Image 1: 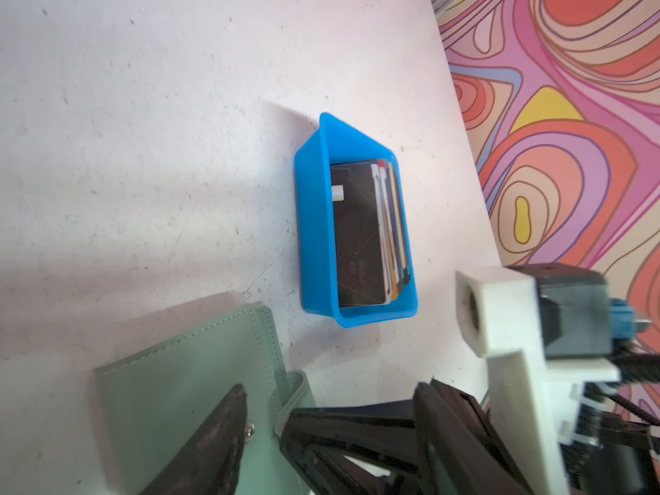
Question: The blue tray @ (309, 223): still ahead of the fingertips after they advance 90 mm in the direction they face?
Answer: yes

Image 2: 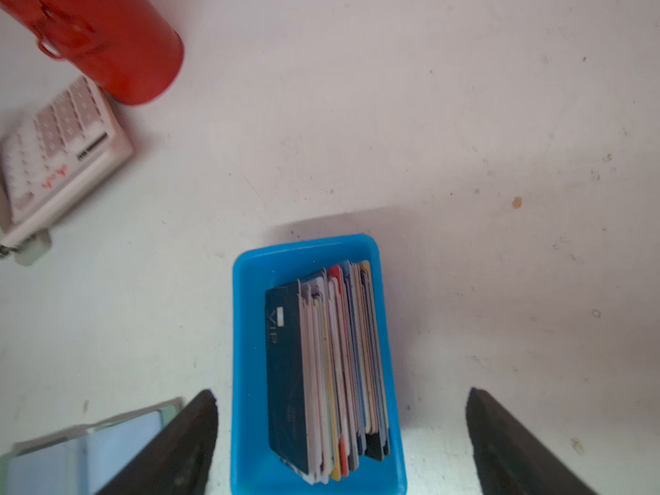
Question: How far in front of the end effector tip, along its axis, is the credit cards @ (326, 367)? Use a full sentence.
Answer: The credit cards @ (326, 367) lie ahead of the gripper tips, along the gripper axis, by 56 mm.

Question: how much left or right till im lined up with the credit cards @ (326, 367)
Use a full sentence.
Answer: In the left-right direction, the credit cards @ (326, 367) are displaced from the claw by 5 mm left.

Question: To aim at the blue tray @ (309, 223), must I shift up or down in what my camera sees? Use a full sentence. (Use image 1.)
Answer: For the fingers to point right at the blue tray @ (309, 223), the wrist-cam view says move up.

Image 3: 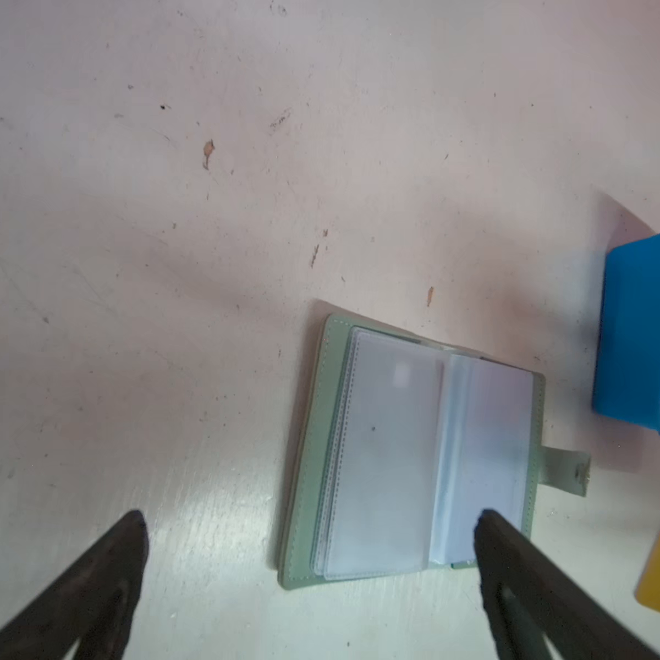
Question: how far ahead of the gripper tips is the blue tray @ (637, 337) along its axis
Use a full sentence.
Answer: Moving straight along its axis, the tool tip reaches the level of the blue tray @ (637, 337) after 146 mm.

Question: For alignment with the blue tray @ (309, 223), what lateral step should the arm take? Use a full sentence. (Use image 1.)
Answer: The left/right gap between the gripper fingers and the blue tray @ (309, 223) measures 13 mm left.

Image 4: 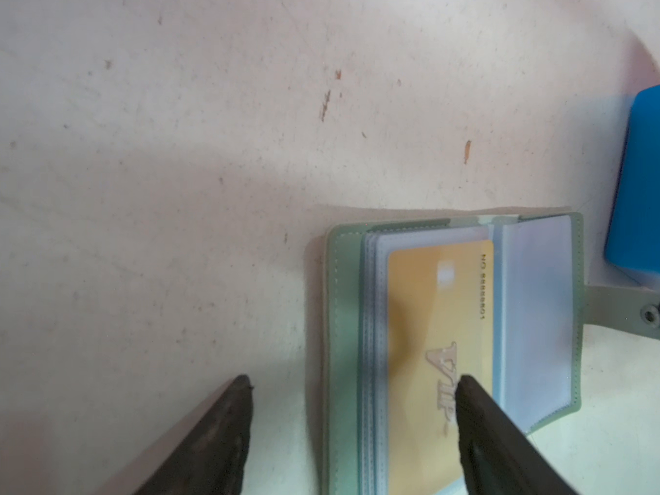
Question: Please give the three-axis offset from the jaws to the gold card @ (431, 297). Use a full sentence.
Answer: The TCP reaches the gold card @ (431, 297) after a tool-frame translation of 29 mm right, 9 mm up and 30 mm forward.

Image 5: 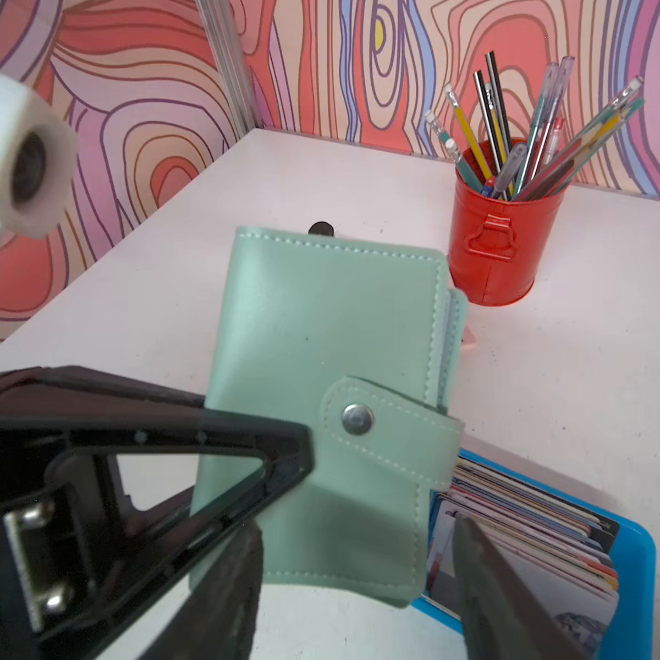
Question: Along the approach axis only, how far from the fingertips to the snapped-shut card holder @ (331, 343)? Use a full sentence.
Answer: The fingertips would come level with the snapped-shut card holder @ (331, 343) after a forward move of 38 mm.

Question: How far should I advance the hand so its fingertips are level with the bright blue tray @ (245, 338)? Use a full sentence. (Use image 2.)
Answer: In the gripper's forward direction, the gap from the tips to the bright blue tray @ (245, 338) measures 78 mm.

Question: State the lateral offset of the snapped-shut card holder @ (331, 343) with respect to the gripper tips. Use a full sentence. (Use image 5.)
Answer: Relative to the jaws, the side-to-side position of the snapped-shut card holder @ (331, 343) is 5 mm left.

